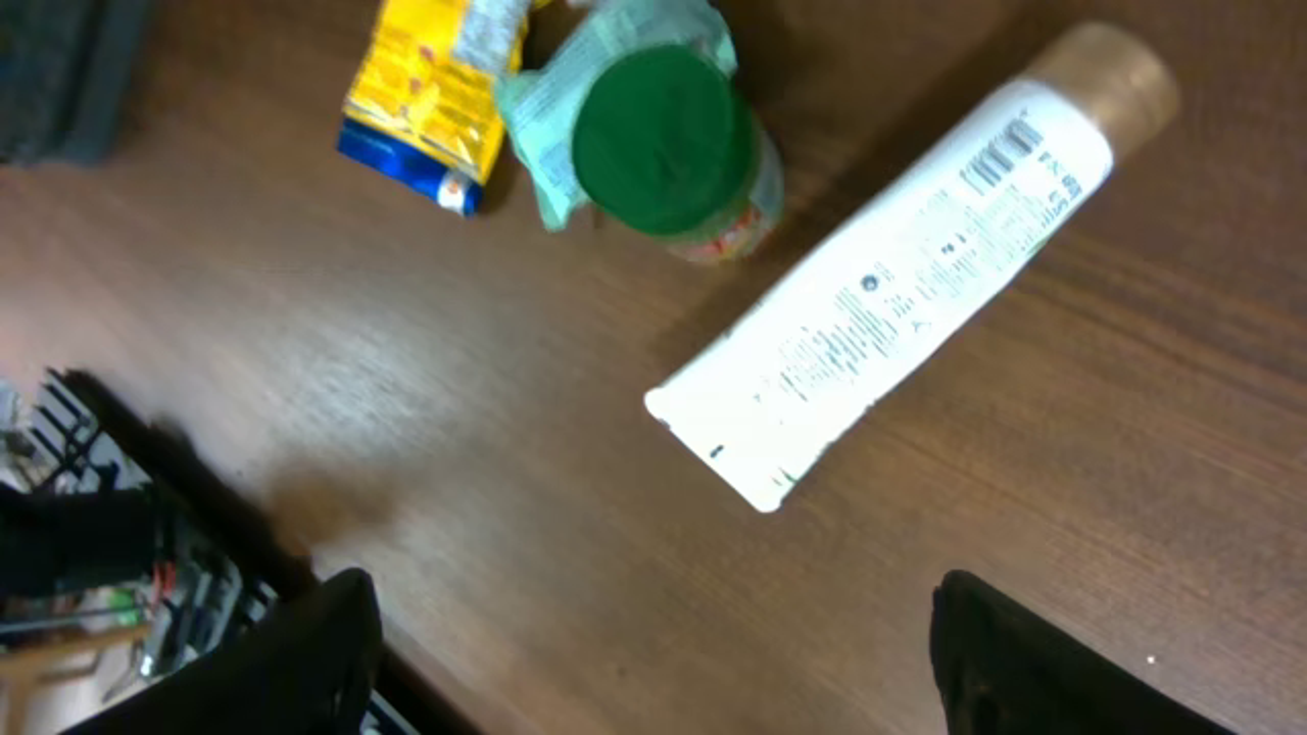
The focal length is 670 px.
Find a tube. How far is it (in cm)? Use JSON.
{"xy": [909, 288], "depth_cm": 24.8}
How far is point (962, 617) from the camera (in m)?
0.09
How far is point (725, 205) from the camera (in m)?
0.25
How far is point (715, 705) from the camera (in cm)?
30.5
